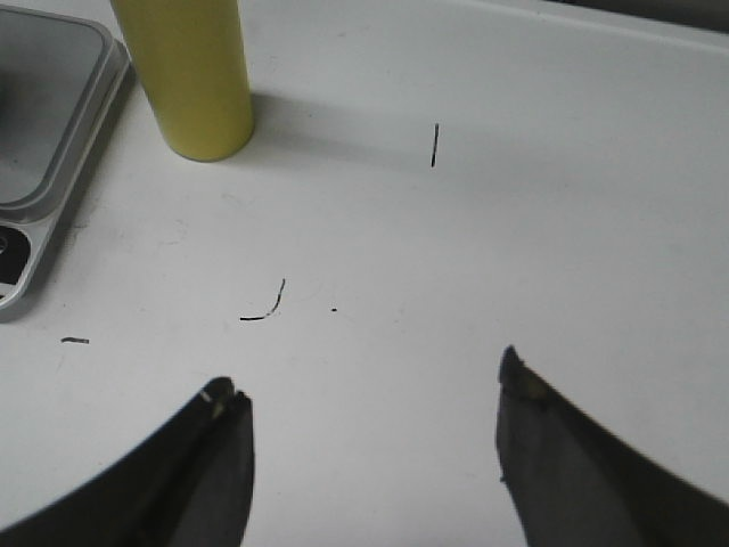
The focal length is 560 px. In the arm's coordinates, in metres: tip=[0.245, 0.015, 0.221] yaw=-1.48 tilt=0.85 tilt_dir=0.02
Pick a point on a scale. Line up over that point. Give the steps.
Scale: pixel (64, 67)
Going straight down, the gripper lands at: (348, 503)
Offset right in the image ≈ -0.179 m
Offset up in the image ≈ 0.251 m
Image right, in the arm's axes = (cos(yaw), sin(yaw)) = (cos(-1.48), sin(-1.48)) = (0.091, -0.996)
Image up, in the arm's axes = (-sin(yaw), cos(yaw)) = (0.996, 0.091)
Move = offset right × image right + offset up × image up = -0.179 × (0.091, -0.996) + 0.251 × (0.996, 0.091) = (0.234, 0.201) m
Target = tip + move = (0.245, 0.015) + (0.234, 0.201) = (0.479, 0.216) m
Length of the move = √(0.234² + 0.201²) = 0.308 m
Lined up to begin with (within 0.02 m)? 0.308 ≥ 0.02, so no
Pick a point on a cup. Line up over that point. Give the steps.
Cup: pixel (183, 42)
Going straight down, the gripper lands at: (348, 503)
Offset right in the image ≈ -0.086 m
Offset up in the image ≈ 0.208 m
Image right, in the arm's axes = (cos(yaw), sin(yaw)) = (cos(-1.48), sin(-1.48)) = (0.091, -0.996)
Image up, in the arm's axes = (-sin(yaw), cos(yaw)) = (0.996, 0.091)
Move = offset right × image right + offset up × image up = -0.086 × (0.091, -0.996) + 0.208 × (0.996, 0.091) = (0.199, 0.105) m
Target = tip + move = (0.245, 0.015) + (0.199, 0.105) = (0.444, 0.120) m
Length of the move = √(0.199² + 0.105²) = 0.225 m
Lined up to begin with (within 0.02 m)? 0.225 ≥ 0.02, so no
